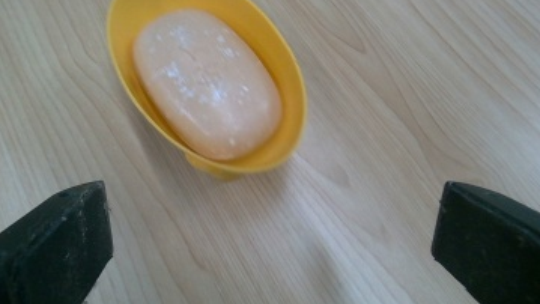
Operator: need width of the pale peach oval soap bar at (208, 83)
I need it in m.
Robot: ~0.057 m
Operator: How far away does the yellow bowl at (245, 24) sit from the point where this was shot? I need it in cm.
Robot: ~17.8 cm
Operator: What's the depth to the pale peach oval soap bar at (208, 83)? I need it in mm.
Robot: ~160 mm
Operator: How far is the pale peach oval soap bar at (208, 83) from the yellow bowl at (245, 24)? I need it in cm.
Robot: ~4.5 cm
